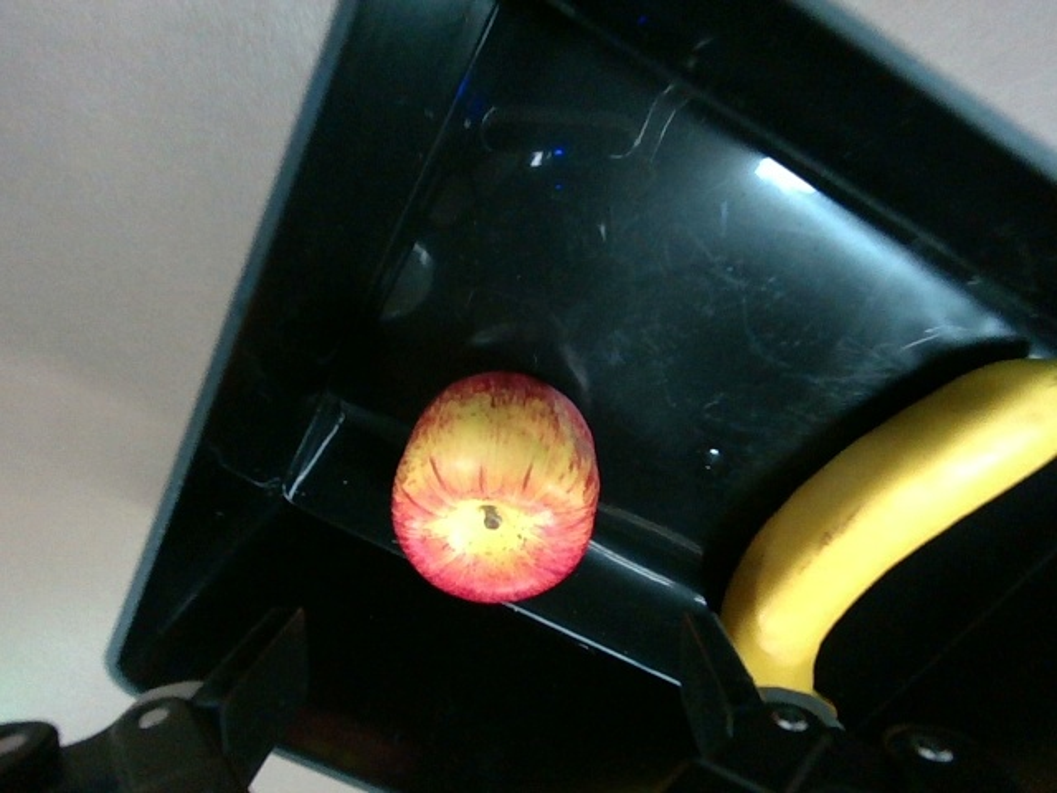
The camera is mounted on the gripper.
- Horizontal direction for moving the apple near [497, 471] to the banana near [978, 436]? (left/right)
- right
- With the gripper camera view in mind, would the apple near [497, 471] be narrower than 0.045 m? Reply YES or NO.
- NO
